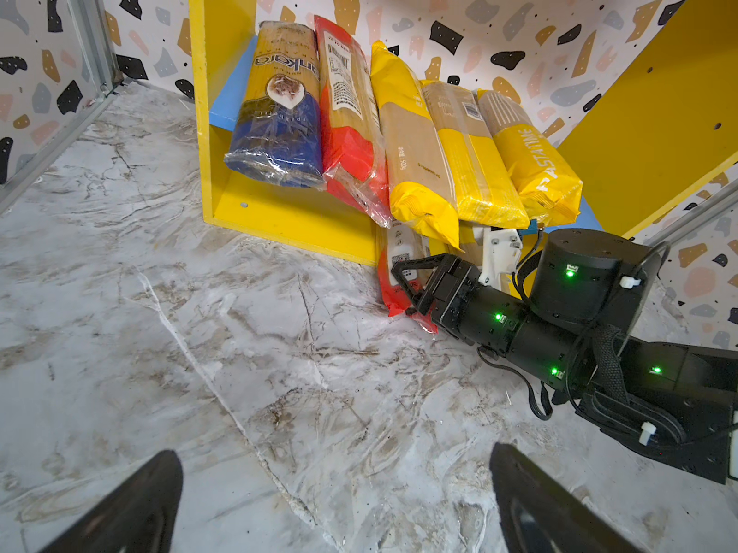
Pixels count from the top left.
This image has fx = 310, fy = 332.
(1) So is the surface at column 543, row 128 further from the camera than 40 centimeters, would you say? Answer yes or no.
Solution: Yes
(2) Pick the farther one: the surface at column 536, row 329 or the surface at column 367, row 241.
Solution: The surface at column 367, row 241
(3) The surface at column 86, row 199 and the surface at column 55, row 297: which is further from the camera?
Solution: The surface at column 86, row 199
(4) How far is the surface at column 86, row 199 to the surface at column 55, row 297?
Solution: ~13 centimeters
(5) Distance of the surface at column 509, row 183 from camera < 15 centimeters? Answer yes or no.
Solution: No
